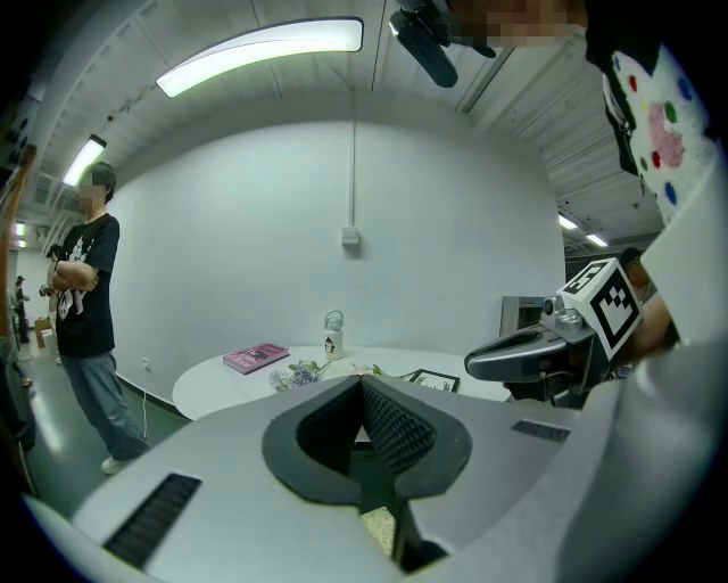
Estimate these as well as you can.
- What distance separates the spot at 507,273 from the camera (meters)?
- Around 0.937 meters
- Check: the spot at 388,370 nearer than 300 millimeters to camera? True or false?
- False
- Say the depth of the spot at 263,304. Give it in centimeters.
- Around 85.1 centimeters
